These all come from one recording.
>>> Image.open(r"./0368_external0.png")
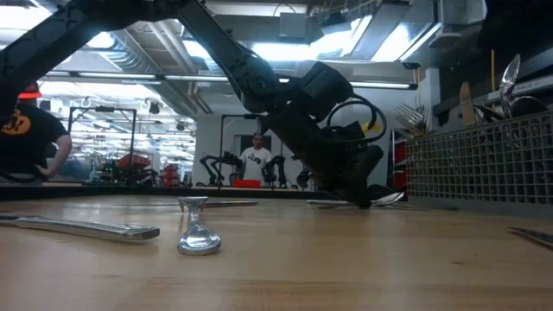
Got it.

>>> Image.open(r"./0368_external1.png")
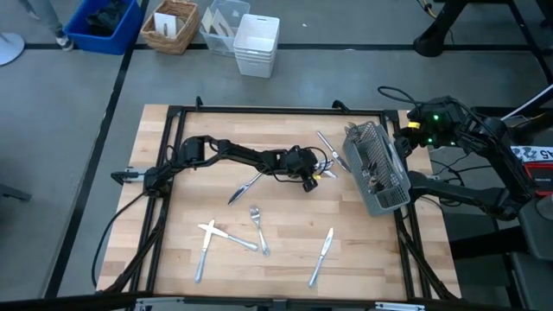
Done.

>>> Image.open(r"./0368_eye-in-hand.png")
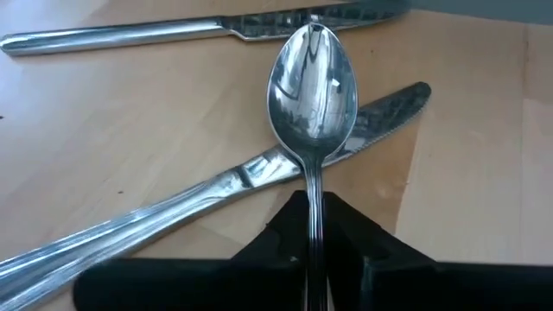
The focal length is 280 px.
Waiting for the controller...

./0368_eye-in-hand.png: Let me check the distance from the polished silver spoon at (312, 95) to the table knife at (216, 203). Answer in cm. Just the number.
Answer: 5.5
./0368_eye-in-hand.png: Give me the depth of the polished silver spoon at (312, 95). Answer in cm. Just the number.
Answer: 10.9
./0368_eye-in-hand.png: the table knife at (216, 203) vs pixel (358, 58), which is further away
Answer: pixel (358, 58)
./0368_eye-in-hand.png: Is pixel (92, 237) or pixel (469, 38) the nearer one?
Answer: pixel (92, 237)
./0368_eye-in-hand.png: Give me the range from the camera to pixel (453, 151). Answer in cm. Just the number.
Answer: 11.6
